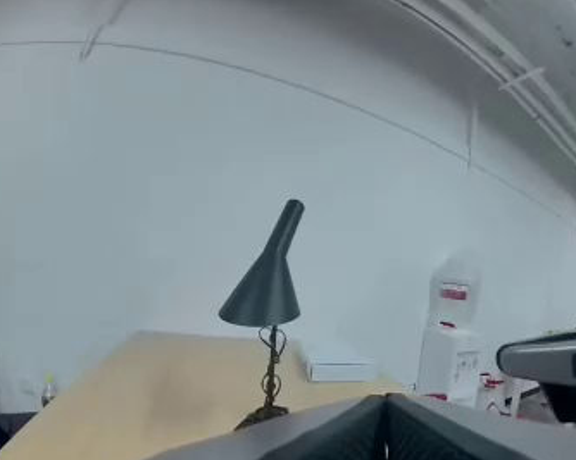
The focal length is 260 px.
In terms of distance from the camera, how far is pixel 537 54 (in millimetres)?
1210

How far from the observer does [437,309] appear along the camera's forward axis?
1.397m

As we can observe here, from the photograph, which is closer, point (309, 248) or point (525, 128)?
point (309, 248)

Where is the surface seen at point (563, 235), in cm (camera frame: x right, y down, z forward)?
(309.3, -3.4, 190.6)

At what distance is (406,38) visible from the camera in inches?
65.67

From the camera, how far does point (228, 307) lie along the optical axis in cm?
44.5

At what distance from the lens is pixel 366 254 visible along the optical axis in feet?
4.625

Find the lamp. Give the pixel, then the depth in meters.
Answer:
(266, 283), 0.472 meters

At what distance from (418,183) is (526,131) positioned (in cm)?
179.8

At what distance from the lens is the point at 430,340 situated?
1353 mm

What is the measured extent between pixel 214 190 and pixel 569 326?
3981 millimetres

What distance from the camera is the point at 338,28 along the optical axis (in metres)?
1.553

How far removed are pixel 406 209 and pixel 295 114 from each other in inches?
33.67

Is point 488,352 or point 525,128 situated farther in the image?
point 525,128

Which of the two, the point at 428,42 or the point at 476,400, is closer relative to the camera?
the point at 476,400

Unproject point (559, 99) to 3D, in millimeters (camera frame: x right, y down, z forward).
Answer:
(1994, -1157, 1225)

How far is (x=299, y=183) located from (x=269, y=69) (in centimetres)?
68.9

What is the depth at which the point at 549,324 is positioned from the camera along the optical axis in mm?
1710
